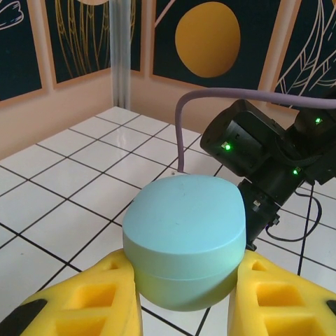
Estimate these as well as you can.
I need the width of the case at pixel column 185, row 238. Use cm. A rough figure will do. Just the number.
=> 4
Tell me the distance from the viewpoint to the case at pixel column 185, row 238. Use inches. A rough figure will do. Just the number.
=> 3
